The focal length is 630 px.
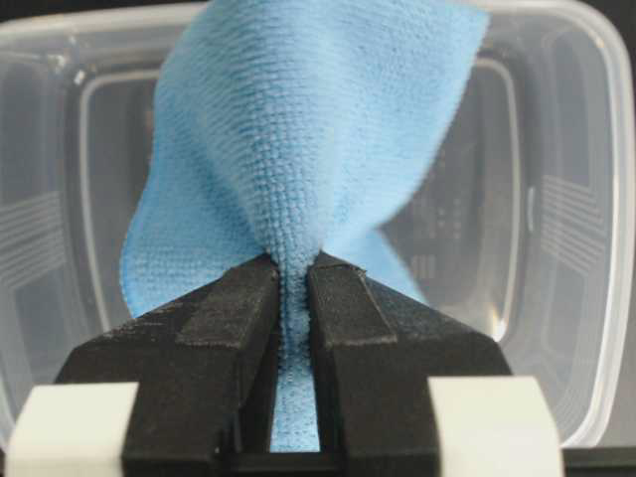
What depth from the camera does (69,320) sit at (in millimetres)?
262

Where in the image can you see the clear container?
[556, 25]

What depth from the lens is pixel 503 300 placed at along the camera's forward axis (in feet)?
0.839

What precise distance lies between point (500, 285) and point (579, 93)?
8.1 centimetres

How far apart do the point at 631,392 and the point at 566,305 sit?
2.40 inches

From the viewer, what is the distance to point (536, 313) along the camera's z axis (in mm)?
253

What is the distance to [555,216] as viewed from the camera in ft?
0.789

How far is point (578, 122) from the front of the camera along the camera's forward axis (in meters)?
0.220

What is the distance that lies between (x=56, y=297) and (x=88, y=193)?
4.6 cm

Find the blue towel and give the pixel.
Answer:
[308, 129]

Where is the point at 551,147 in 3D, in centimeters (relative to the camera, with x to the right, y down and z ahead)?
(9.1, -3.3, 23.6)

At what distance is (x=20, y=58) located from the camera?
233 millimetres

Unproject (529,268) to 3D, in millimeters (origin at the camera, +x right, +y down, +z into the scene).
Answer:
(89, 14, 251)

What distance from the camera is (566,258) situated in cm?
23.6

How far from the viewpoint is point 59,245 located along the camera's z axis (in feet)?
0.841

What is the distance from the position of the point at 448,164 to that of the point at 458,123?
0.63 inches
